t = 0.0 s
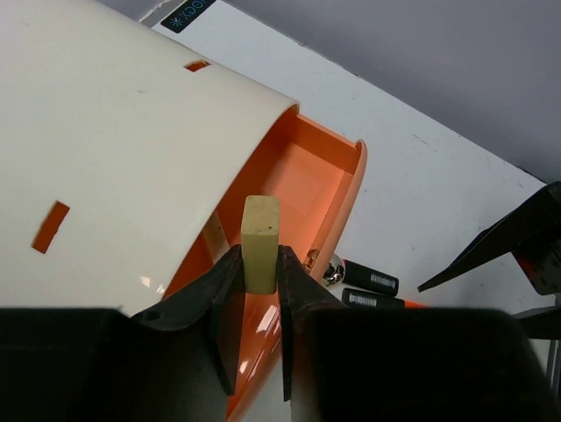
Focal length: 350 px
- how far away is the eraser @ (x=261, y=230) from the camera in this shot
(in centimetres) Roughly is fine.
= 12
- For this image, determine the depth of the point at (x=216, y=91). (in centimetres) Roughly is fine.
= 18
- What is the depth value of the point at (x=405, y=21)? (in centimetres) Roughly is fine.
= 51
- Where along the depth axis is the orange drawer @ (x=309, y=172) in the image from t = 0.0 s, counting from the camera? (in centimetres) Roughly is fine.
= 25
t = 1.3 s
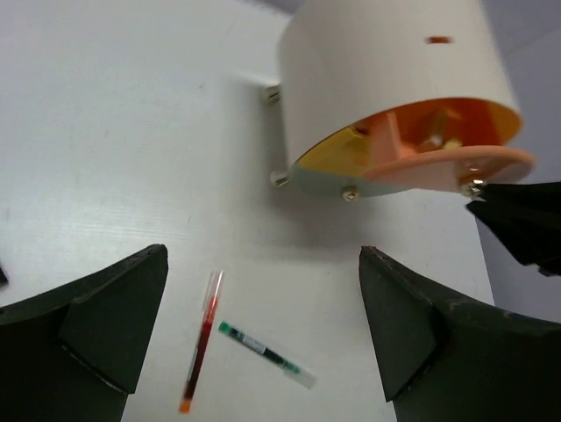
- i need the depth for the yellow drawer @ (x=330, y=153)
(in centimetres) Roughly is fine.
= 35
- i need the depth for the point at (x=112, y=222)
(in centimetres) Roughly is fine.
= 34
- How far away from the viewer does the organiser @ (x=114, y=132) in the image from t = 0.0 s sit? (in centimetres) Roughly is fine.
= 15
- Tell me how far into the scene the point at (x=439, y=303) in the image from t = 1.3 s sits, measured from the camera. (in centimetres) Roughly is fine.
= 8
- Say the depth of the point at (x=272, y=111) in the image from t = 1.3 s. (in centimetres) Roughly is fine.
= 49
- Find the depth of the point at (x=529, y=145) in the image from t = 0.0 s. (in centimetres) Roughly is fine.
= 56
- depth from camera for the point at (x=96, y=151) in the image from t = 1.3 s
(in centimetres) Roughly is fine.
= 35
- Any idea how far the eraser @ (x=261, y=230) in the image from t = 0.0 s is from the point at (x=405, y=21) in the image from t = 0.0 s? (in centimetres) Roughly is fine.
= 52
